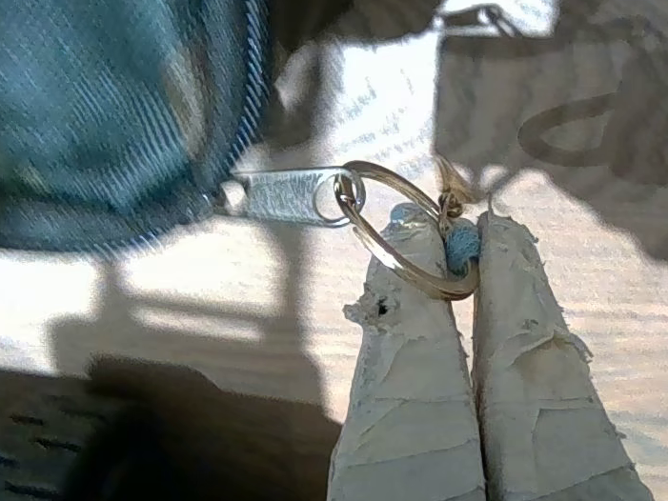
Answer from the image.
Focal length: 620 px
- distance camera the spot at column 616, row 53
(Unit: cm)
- 24.4 cm.
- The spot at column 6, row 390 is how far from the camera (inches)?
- 16.8 in.
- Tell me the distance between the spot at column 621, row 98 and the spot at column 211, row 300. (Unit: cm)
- 23.4 cm.
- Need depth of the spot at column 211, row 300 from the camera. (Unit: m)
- 0.353 m.
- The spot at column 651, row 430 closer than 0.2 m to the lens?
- No.
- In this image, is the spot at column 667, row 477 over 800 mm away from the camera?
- No.
